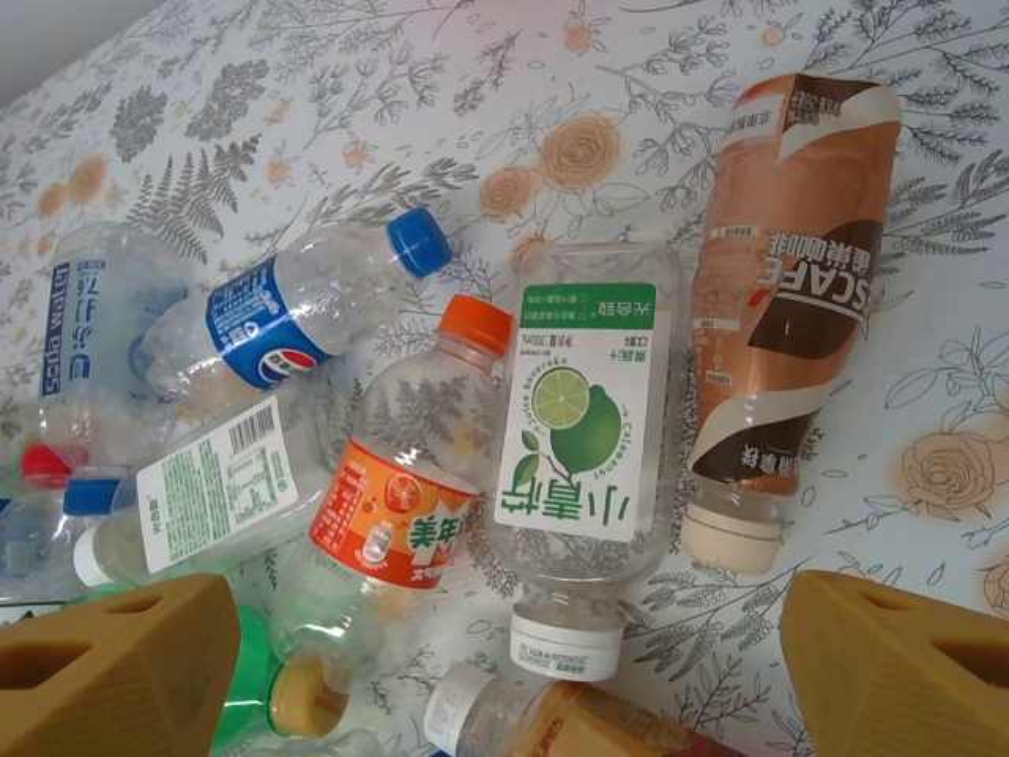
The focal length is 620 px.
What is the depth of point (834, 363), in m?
0.198
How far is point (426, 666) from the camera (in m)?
0.270
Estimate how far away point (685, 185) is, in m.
0.273
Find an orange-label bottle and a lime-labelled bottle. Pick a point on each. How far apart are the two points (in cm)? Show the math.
Orange-label bottle: at (390, 524), depth ≈ 23.0 cm
Lime-labelled bottle: at (579, 508), depth ≈ 21.6 cm
Offset in the image plane ≈ 6.9 cm
Depth offset = 23.0 - 21.6 = 1.4 cm
Total distance = √(offset in the image plane² + depth offset²) = √(6.9² + 1.4²) = 7.0 cm
